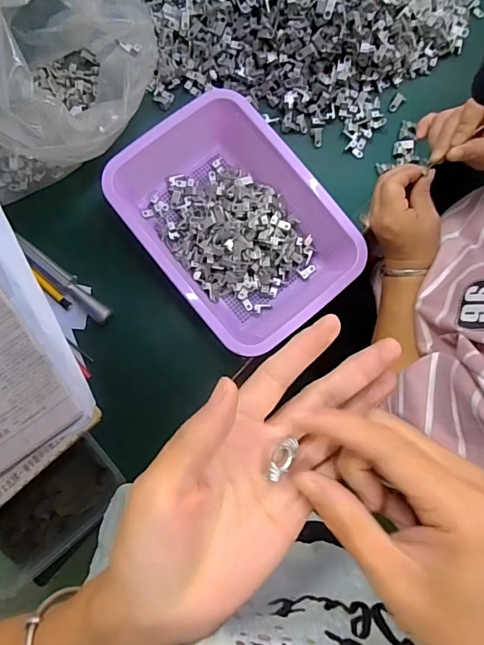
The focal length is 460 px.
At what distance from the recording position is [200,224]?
21.09 inches

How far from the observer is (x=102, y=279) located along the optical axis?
0.556 metres

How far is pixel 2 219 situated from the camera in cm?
46.0

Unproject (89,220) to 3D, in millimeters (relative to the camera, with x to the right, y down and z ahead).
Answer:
(-188, -126, 557)

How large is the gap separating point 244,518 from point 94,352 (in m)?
0.384

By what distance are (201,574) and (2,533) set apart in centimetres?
38.3

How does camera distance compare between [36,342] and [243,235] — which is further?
[243,235]

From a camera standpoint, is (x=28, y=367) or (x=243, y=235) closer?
(x=28, y=367)

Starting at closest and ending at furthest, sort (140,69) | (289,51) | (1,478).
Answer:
(1,478)
(140,69)
(289,51)

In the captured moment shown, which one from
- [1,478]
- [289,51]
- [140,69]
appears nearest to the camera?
[1,478]

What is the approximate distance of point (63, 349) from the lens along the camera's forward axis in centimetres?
44.4

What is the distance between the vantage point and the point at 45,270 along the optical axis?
0.522 metres

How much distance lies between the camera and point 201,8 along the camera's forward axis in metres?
0.550

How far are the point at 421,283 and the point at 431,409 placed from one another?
0.140m

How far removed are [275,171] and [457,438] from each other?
1.133 feet

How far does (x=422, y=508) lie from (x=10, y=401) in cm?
37.9

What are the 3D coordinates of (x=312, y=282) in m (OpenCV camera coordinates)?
(0.086, -0.050, 0.570)

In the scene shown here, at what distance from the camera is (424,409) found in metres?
0.427

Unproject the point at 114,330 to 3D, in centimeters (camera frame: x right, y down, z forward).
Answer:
(-15.3, 0.9, 54.8)

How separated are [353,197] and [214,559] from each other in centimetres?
50.6

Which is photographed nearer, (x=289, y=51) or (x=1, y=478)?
(x=1, y=478)

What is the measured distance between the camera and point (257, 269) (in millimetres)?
546

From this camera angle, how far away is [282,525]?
212mm
